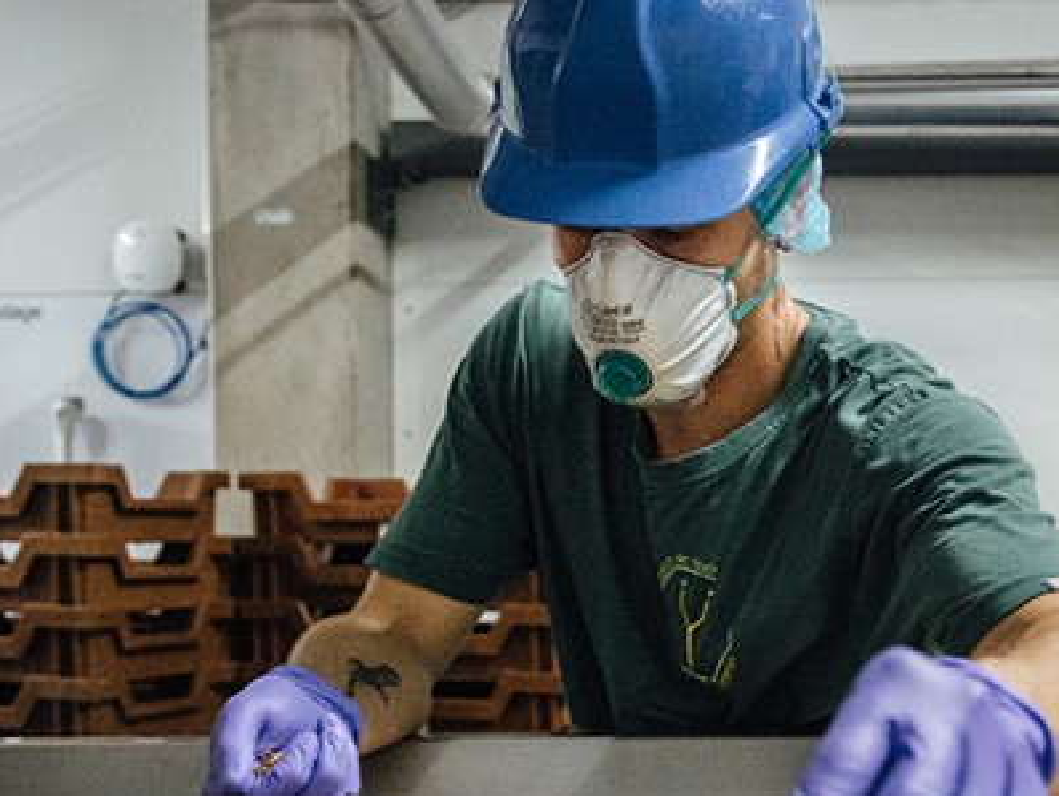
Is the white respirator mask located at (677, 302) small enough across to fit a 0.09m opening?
Nope.
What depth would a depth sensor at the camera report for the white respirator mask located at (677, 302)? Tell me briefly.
It's about 1.5m away.
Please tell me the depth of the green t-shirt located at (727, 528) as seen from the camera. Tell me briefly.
About 1.6m from the camera.
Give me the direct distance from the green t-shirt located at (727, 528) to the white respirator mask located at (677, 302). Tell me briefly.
approx 0.2m
